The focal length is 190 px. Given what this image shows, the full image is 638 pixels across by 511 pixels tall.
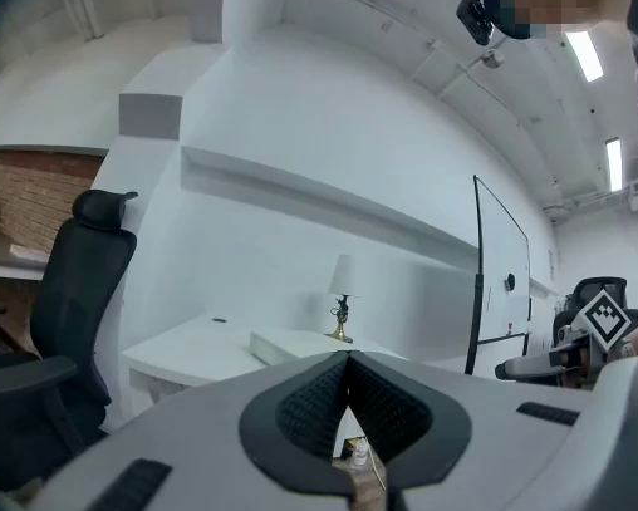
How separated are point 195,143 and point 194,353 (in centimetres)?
91.9

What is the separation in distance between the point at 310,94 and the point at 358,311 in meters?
1.389

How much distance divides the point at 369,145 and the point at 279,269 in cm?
92.9

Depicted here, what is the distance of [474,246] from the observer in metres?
1.254

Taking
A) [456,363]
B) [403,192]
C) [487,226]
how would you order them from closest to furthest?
[487,226] < [403,192] < [456,363]

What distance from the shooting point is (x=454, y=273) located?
4.339ft

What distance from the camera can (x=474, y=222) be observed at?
129.3 cm

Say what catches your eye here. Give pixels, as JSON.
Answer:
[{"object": "thin slab", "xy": [285, 344]}]

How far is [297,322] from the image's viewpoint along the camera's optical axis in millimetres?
966

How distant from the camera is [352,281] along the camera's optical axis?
0.786 metres

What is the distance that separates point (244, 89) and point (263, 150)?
0.477 meters

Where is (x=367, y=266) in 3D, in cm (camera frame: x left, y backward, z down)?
(-29.0, -111.4, 6.9)

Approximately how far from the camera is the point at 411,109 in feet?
4.216

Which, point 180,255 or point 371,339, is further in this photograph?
point 371,339

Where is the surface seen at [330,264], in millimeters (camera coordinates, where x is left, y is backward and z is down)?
(-66, -1055, 49)

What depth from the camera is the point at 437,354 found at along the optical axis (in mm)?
1180

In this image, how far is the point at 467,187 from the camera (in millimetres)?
1350

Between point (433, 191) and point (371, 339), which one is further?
point (433, 191)
